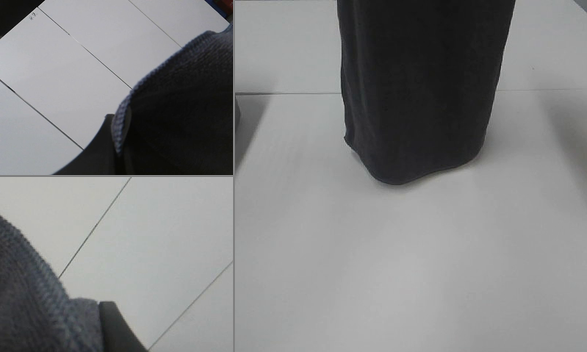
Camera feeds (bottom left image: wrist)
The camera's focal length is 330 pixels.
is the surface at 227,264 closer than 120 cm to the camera yes
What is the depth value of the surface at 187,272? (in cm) 88 cm
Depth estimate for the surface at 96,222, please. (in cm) 85 cm
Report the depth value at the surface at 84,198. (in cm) 82 cm
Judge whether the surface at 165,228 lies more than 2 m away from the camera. no
